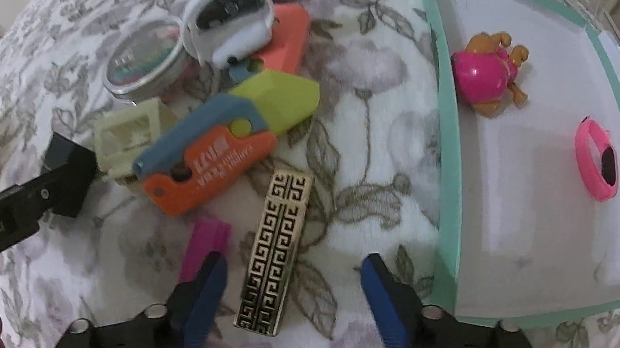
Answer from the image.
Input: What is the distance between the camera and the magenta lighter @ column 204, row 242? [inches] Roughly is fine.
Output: That's 5in.
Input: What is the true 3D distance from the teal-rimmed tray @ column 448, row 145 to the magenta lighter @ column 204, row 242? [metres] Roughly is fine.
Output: Around 0.14m.
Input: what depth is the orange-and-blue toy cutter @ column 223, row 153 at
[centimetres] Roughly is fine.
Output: About 13cm.
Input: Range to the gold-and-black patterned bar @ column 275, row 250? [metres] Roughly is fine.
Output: 0.13m, roughly.
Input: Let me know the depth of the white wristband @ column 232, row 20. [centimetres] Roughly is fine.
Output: It's roughly 14cm from the lens.
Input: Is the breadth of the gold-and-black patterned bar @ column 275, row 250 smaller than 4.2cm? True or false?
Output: true
